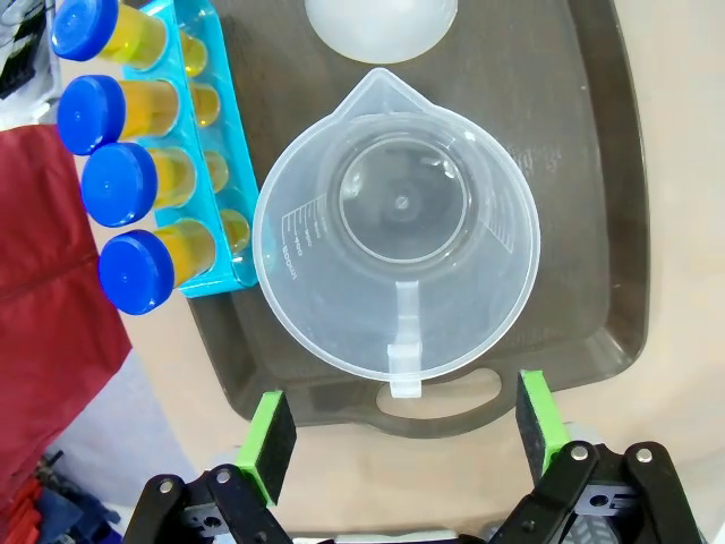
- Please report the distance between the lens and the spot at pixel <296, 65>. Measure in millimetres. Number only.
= 217
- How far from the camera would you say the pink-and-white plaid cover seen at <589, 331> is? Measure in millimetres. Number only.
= Not found
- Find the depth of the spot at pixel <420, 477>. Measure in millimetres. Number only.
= 313
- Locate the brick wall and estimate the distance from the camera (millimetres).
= Brick wall not found
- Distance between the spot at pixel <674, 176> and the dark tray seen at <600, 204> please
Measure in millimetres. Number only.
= 66
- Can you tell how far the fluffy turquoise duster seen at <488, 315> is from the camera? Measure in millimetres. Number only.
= Fluffy turquoise duster not found
